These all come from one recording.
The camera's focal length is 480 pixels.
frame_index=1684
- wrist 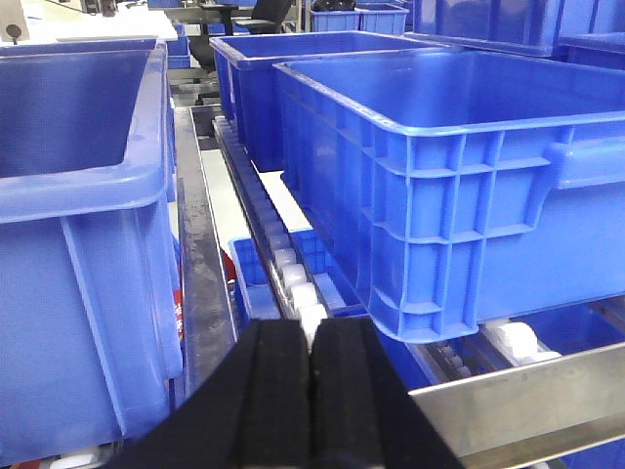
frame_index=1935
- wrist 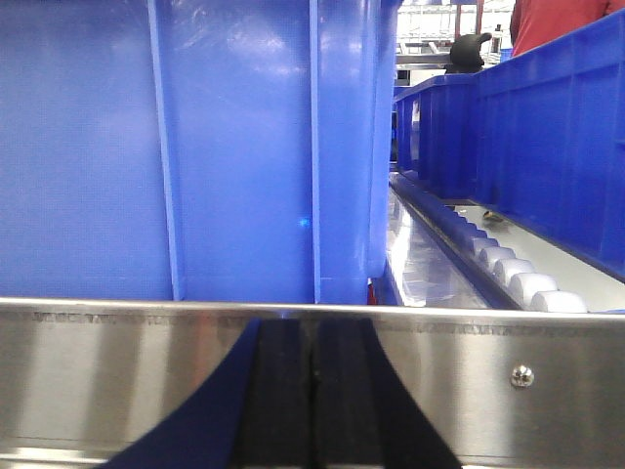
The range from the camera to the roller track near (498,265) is 38 centimeters.
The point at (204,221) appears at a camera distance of 23 centimeters.
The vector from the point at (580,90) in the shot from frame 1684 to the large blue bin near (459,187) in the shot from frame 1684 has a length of 34 centimeters.
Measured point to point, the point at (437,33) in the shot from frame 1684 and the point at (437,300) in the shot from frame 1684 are 87 centimeters apart.
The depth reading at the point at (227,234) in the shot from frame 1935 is 24 centimeters.
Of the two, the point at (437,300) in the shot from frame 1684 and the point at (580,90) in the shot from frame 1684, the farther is the point at (580,90) in the shot from frame 1684.
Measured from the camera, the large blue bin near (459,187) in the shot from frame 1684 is 32 centimeters away.
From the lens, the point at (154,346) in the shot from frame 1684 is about 26 centimeters away.
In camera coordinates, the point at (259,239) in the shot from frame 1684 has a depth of 51 centimeters.
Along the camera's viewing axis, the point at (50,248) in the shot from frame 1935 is 24 centimeters out.
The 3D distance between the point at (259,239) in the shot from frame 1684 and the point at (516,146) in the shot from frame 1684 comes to 28 centimeters.
